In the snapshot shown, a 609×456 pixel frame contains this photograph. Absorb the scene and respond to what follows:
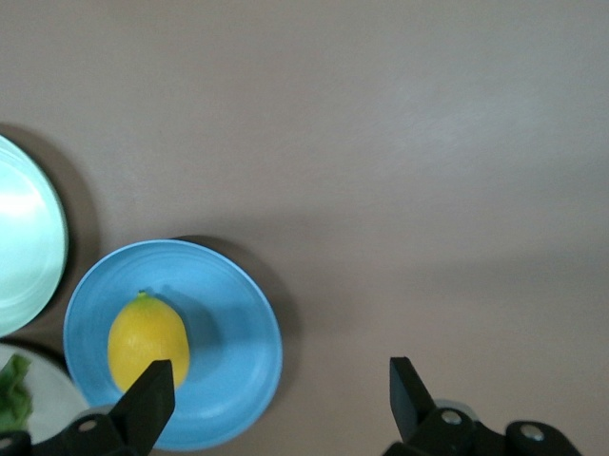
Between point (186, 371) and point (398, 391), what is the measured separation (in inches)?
9.45

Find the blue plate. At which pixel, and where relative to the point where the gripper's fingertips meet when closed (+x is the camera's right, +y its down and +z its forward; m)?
(234, 332), offset (-0.055, 0.034, 0.169)

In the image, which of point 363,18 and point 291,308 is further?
point 291,308

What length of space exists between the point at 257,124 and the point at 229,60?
0.06 metres

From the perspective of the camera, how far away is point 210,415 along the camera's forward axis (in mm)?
347

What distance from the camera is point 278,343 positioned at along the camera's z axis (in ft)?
1.04

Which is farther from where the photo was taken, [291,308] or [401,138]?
[291,308]

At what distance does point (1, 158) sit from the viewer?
0.31 meters

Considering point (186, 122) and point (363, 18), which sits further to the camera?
point (186, 122)

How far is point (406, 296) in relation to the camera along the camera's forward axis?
1.069ft

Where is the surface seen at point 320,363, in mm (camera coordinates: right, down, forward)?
(12, 124, 341)

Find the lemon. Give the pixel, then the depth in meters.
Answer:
[147,341], 0.293 meters

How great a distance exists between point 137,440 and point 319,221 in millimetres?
226

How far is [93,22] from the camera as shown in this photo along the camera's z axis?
1.002 feet

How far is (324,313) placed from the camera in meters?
0.33

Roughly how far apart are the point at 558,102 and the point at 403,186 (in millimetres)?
138

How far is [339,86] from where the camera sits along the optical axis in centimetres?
30.1

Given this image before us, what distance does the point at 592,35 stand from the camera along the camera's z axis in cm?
28.4

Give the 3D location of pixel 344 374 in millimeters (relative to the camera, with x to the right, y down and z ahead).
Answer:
(35, 135, 341)
